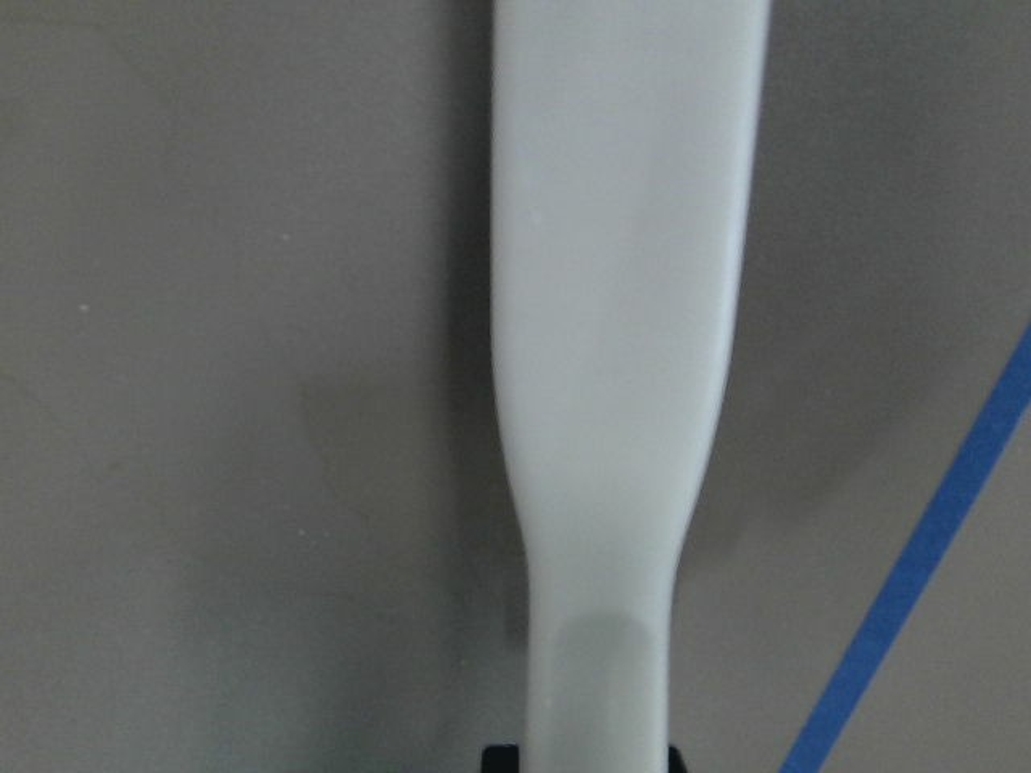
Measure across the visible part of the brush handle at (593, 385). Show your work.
Physical span ~ 4.1 cm
Edges: (496, 384), (722, 387)
Apparent span = sqrt((722 - 496)**2 + (387 - 384)**2) = 226 px
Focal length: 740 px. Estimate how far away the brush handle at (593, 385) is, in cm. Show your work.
Distance = focal length * physical span / apparent span = 740 * 4.1 / 226 = 13.4 cm
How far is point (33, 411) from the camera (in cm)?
17.2
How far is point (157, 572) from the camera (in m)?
0.182
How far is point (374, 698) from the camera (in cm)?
19.1
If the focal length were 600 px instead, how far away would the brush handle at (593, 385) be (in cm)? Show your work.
Distance = focal length * physical span / apparent span = 600 * 4.1 / 226 = 10.9 cm
